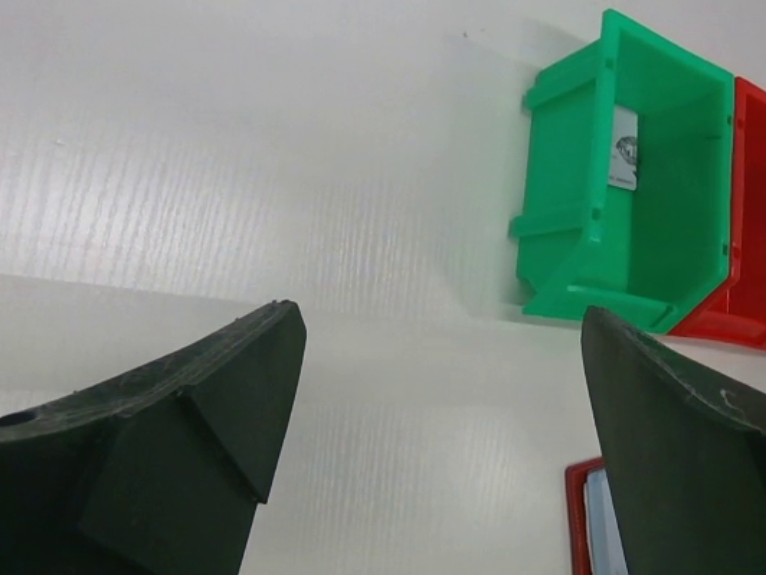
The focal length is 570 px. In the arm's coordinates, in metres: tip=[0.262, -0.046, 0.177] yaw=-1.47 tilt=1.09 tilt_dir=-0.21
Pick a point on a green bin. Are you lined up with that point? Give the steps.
Green bin: at (638, 251)
Going straight down, the gripper lands at: (288, 313)
Error right in the image ≈ 0.249 m
Error up in the image ≈ 0.047 m
Image right, in the arm's axes = (cos(yaw), sin(yaw)) = (cos(-1.47), sin(-1.47)) = (0.101, -0.995)
Image up, in the arm's axes = (-sin(yaw), cos(yaw)) = (0.995, 0.101)
Move = error right × image right + error up × image up = 0.249 × (0.101, -0.995) + 0.047 × (0.995, 0.101) = (0.072, -0.243) m
Goal = tip + move = (0.262, -0.046) + (0.072, -0.243) = (0.334, -0.289) m
Distance to move = √(0.072² + (-0.243)²) = 0.253 m
Lined up (within 0.02 m)? 0.253 ≥ 0.02, so no
